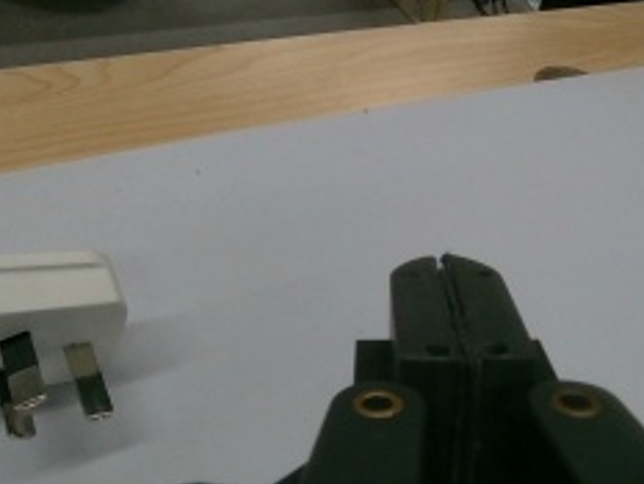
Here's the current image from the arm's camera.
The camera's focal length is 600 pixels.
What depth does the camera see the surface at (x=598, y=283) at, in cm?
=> about 20.5cm
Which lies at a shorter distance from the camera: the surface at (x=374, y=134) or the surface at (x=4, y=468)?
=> the surface at (x=4, y=468)
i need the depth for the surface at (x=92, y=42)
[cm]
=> about 143.1cm
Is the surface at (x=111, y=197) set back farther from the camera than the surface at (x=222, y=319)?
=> yep
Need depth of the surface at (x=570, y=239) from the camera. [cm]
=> about 21.9cm
